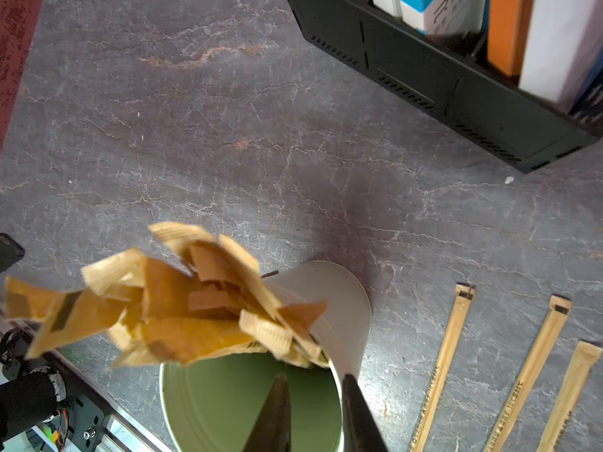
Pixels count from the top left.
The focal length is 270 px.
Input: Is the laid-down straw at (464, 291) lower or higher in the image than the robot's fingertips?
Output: Higher
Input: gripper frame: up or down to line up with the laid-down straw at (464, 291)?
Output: Down
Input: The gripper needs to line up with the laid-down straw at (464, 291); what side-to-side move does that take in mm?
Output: 133 millimeters right
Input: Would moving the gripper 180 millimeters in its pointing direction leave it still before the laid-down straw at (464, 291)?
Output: No
